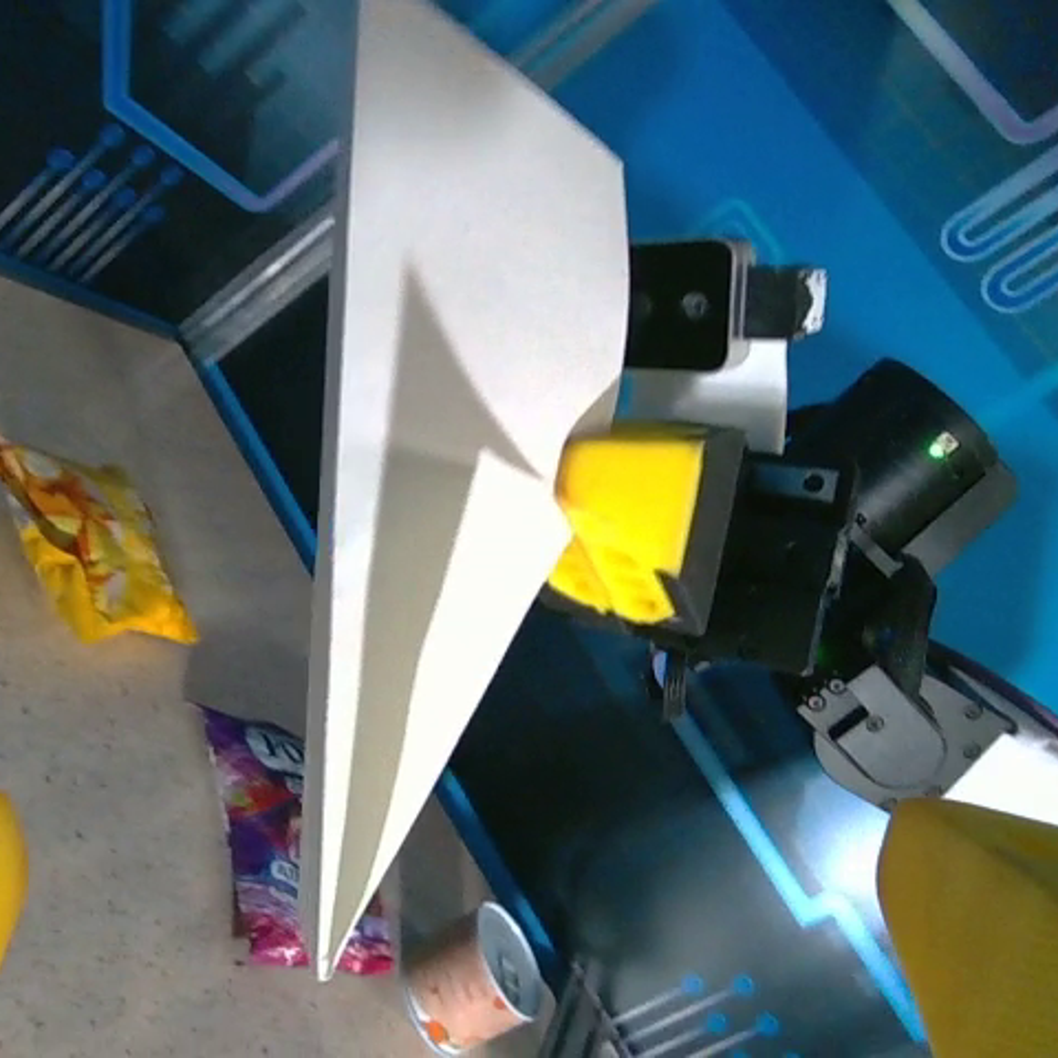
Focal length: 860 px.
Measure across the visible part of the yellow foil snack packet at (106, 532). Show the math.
True span ≈ 7.7 cm
Endpoints: (31, 566), (148, 514)
Span in pixels = √((148 − 31)² + (566 − 514)²) = 128 px
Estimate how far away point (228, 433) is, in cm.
84.7
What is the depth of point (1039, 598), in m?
0.662
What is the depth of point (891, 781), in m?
0.320
